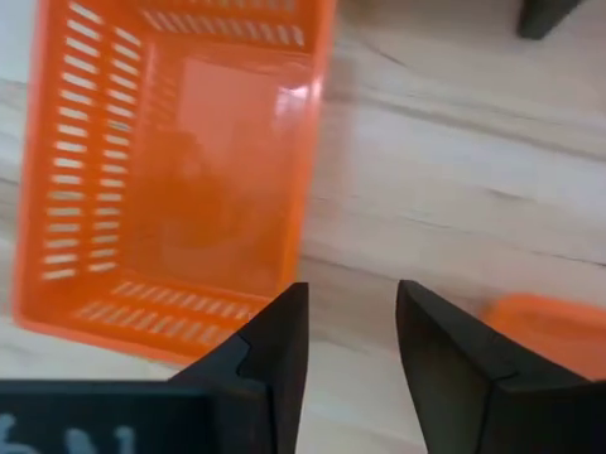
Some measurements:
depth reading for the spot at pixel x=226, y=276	213 mm
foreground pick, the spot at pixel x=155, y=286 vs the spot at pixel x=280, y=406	the spot at pixel x=280, y=406
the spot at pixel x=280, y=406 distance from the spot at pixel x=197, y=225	159 mm
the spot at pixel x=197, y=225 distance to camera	214 mm
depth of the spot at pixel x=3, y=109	231 mm
